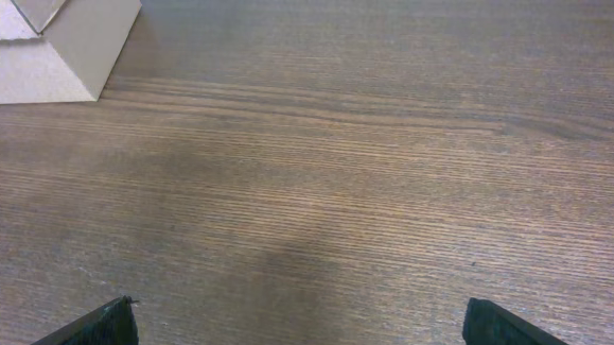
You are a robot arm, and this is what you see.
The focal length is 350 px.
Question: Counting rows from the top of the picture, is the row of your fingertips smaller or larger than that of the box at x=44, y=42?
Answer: larger

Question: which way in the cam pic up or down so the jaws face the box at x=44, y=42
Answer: up

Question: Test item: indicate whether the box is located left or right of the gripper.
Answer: left

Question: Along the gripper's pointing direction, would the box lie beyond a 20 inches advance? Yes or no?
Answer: no

